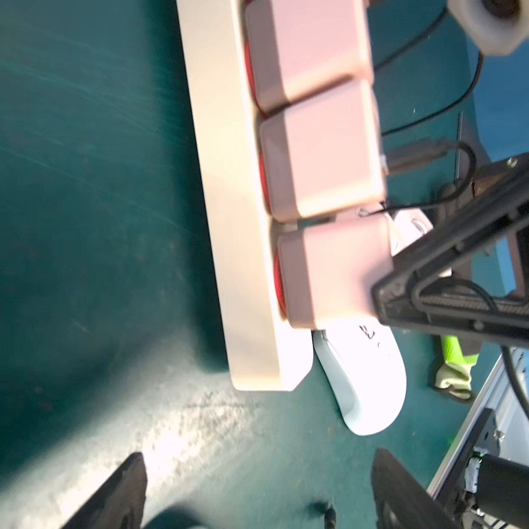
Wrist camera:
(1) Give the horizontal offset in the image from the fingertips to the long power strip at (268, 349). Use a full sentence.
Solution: The TCP must translate sideways to align with the long power strip at (268, 349), by 0.004 m to the right.
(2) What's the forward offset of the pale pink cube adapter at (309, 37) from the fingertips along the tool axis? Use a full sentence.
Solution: In the pointing direction, the distance still to close between the jaws and the pale pink cube adapter at (309, 37) is 0.067 m.
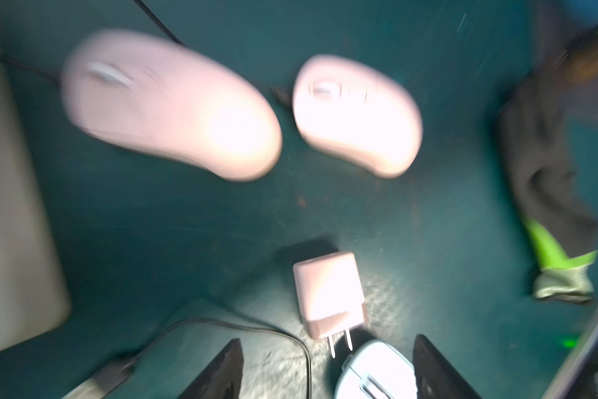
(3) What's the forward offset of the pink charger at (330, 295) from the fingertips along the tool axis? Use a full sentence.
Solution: In the pointing direction, the distance still to close between the jaws and the pink charger at (330, 295) is 0.044 m.
